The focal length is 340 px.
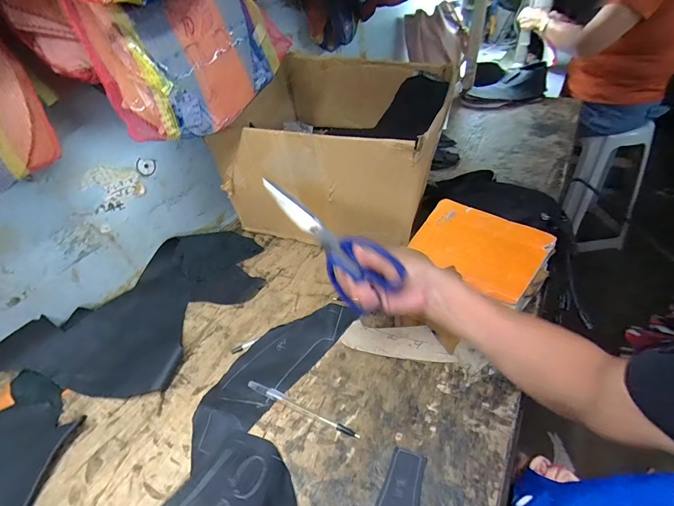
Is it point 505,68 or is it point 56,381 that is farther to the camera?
point 505,68

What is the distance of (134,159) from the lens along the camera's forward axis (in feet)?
1.851

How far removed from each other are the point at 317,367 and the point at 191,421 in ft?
0.565

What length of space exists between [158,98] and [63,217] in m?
0.251

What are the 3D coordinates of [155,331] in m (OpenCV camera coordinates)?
(-0.293, 0.127, 0.555)

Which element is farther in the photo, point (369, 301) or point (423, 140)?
point (423, 140)

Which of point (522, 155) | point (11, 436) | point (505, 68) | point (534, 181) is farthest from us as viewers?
point (505, 68)

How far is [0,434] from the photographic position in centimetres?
44.2

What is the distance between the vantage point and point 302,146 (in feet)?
1.701

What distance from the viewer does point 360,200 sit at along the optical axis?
566mm

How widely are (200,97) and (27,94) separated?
0.173m

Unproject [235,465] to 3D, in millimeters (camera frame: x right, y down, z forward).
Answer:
(-64, 133, 216)

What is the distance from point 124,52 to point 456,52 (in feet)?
4.210

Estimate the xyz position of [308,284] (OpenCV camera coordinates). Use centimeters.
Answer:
(-5.0, 5.5, 60.3)

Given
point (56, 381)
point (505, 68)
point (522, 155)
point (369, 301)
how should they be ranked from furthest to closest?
point (505, 68) → point (522, 155) → point (56, 381) → point (369, 301)

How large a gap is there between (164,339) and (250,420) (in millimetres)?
211

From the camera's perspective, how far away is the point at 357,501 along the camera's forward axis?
358 millimetres

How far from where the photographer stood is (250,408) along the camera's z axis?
438mm

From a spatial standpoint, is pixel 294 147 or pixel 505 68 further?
pixel 505 68

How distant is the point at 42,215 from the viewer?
483mm

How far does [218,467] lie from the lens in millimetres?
209

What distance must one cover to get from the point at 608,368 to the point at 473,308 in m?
0.140

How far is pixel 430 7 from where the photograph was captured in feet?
7.188
